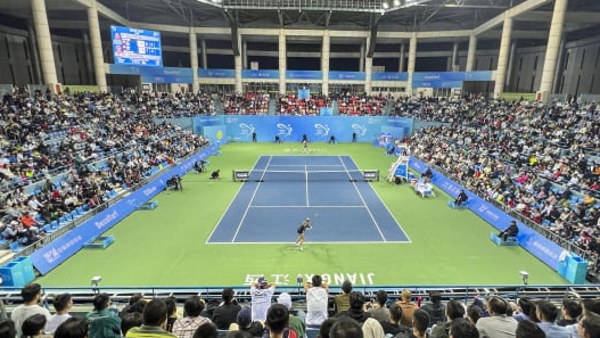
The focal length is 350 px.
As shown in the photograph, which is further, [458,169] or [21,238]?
[458,169]

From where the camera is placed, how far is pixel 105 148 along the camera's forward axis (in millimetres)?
25021

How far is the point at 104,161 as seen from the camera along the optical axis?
23135 millimetres

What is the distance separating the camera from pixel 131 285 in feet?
38.8

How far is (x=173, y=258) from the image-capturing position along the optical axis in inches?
546

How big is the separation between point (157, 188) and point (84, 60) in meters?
36.2

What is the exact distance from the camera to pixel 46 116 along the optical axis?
2447 cm

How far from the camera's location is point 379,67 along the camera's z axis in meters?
59.4

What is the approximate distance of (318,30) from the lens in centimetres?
4869

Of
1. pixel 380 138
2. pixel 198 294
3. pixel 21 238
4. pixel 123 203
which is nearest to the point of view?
pixel 198 294

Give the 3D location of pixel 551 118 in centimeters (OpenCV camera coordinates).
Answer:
(1938, -388, 2710)

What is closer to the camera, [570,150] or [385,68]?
[570,150]

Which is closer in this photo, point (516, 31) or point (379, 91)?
point (516, 31)

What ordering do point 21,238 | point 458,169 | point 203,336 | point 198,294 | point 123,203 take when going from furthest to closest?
point 458,169 > point 123,203 > point 21,238 > point 198,294 > point 203,336

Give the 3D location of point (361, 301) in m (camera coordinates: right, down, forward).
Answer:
(1.01, 2.18, 5.82)

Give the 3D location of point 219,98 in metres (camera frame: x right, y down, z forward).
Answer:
(-11.07, -9.66, 47.16)

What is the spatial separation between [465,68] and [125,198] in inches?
2103

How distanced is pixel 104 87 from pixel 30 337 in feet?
130

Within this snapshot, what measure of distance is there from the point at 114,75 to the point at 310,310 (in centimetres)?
5113

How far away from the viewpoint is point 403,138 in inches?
1586

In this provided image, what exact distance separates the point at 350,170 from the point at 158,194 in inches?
601

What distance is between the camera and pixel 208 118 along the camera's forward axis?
139 ft

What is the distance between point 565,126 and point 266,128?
3019 cm
